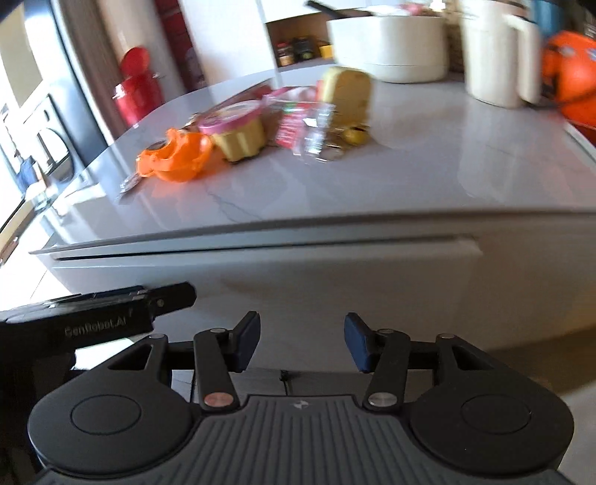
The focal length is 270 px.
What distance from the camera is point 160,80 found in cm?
140.4

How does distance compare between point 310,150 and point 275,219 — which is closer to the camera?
point 275,219

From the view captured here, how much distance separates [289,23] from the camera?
135.8 centimetres

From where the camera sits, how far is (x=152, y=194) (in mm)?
235

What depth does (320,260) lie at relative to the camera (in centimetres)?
17.5

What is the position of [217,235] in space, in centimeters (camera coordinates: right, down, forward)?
(-5.5, -1.1, 18.1)

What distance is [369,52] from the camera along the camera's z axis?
11.97 inches

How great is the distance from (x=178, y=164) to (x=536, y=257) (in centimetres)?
29.8

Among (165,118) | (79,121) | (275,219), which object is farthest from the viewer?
(79,121)

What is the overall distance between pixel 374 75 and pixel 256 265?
32.3 cm

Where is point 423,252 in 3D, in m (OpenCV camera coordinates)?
(0.074, 0.000, 0.158)

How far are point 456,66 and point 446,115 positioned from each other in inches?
9.84

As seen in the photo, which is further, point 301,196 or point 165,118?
point 165,118

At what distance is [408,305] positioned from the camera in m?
0.196

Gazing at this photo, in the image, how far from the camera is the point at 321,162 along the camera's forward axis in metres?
0.202

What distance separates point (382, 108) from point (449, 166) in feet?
0.431

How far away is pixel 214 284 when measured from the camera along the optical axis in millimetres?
212

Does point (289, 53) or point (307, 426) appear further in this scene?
point (289, 53)

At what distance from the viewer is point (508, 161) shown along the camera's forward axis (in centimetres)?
16.2

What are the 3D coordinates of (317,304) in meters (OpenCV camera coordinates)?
(0.012, 0.040, 0.211)

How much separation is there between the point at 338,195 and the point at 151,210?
156 mm

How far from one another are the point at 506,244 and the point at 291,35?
6.229 ft

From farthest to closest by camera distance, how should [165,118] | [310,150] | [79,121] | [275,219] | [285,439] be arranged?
1. [79,121]
2. [165,118]
3. [310,150]
4. [275,219]
5. [285,439]
